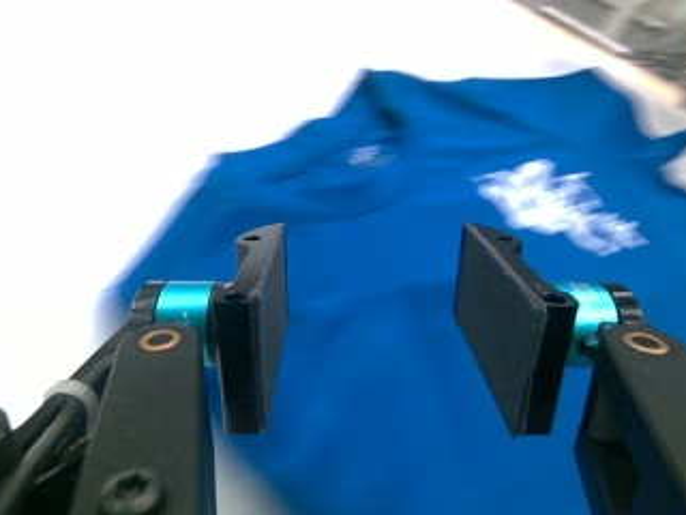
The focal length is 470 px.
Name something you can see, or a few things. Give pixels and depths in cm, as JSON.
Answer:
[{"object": "blue fabric", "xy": [329, 183], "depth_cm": 22.6}]

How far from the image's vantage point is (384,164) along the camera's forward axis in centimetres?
24.9

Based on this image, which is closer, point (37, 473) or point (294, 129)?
point (37, 473)

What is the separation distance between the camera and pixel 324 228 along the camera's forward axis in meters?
0.209

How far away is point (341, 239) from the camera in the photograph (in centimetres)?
20.9

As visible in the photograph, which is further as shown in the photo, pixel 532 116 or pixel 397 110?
pixel 532 116

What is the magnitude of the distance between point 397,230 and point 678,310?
15.2 cm

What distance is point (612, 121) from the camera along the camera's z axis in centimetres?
34.4

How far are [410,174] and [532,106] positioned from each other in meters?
0.142

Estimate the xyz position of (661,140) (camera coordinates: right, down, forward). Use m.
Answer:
(0.238, -0.088, 0.352)

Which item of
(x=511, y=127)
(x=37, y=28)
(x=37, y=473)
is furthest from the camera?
(x=511, y=127)

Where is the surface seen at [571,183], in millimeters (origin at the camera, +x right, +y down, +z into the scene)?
(139, -45, 286)

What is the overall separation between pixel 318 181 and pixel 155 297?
15.1 cm

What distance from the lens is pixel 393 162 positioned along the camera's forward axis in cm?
25.2

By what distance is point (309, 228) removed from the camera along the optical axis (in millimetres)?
207

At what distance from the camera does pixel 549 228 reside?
0.835ft

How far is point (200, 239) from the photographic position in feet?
0.608

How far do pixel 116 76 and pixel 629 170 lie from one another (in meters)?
0.323
